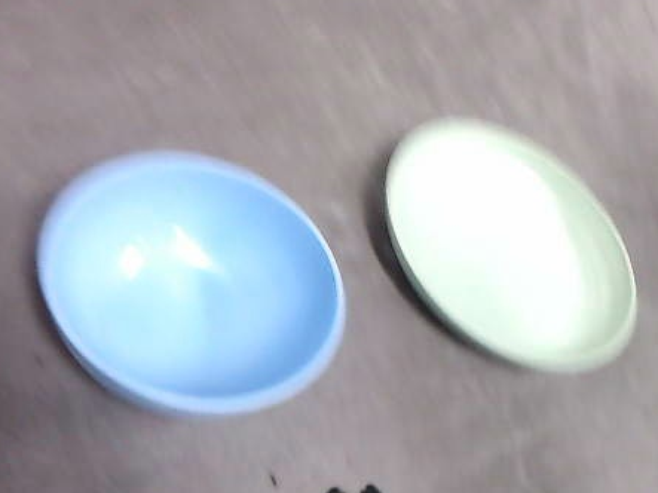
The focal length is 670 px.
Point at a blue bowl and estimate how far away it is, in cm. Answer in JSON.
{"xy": [192, 285], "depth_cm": 36.2}
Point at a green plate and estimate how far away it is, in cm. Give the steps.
Location: (507, 244)
Endpoints: (402, 141), (615, 354)
Size in pixels = sqrt((615 - 402)^2 + (354 - 141)^2) = 301 px
Real size: about 20.4 cm
Depth = focal length * real size / size in pixels = 670 * 20.4 / 301 = 45.4 cm
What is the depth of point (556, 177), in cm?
52.3
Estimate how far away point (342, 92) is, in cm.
49.4
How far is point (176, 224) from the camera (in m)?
0.358
